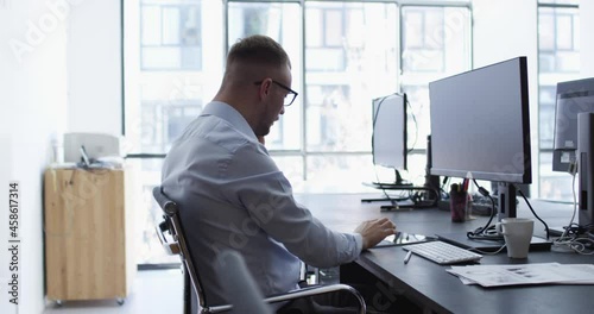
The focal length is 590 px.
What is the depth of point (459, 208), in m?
2.36
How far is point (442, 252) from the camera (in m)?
1.65
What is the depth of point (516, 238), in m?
1.60
